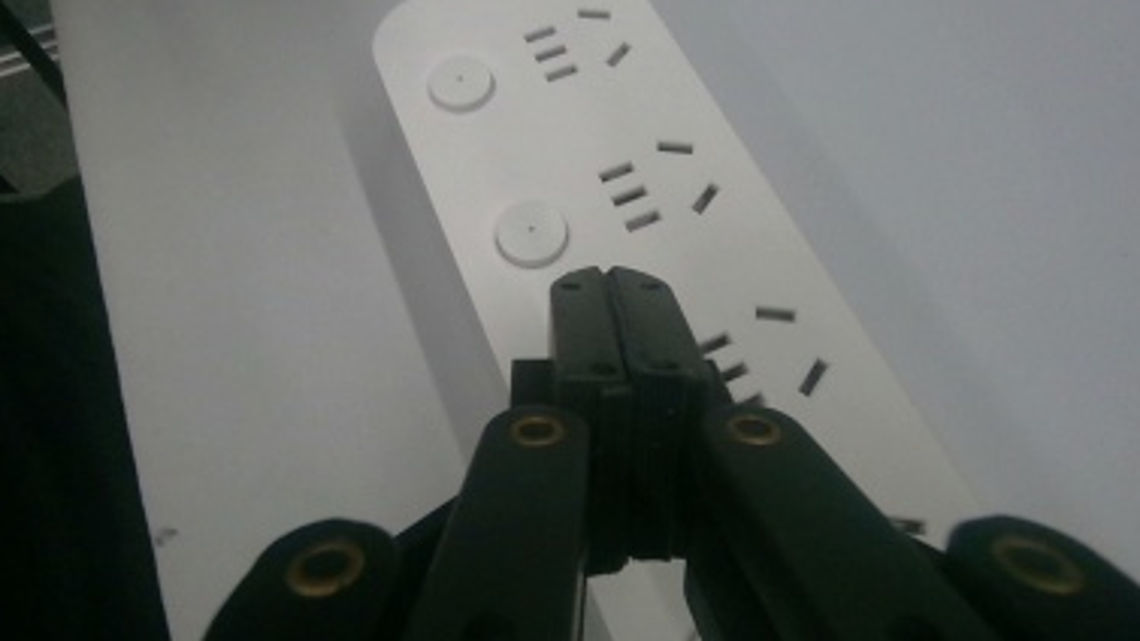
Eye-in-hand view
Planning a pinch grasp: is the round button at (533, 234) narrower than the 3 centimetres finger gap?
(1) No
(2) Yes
(2)

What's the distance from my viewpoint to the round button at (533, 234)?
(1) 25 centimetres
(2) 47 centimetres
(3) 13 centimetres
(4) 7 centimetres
(3)

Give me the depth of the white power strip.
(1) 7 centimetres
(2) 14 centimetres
(2)

